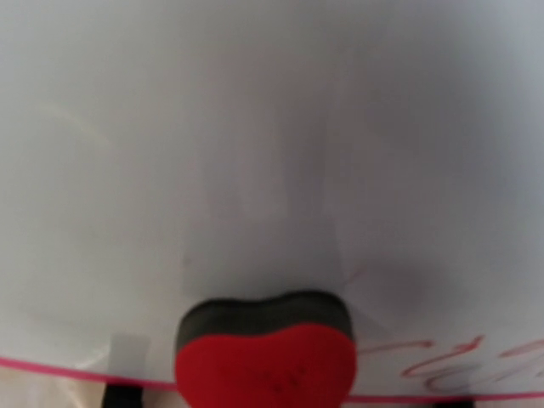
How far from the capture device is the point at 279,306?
0.09 m

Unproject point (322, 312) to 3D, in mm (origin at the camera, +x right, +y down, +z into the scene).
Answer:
(11, 22, 85)

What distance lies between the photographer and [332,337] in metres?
0.08

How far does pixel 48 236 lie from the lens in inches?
3.25

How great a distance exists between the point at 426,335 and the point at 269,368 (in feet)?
0.21

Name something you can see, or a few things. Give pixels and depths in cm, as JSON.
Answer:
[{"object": "eraser", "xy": [265, 357], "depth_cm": 7.9}]

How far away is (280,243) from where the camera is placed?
0.08m

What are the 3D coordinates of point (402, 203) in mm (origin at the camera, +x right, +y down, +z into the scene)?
(25, 0, 77)

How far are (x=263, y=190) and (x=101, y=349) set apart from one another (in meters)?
0.09

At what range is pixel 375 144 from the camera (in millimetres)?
67

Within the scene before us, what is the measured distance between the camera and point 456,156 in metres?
0.07

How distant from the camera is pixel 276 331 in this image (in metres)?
0.08

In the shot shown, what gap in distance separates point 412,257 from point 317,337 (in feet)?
0.09

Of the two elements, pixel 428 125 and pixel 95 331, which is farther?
pixel 95 331

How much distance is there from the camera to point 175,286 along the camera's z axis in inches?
3.71

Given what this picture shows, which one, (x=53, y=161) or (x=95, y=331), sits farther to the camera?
(x=95, y=331)
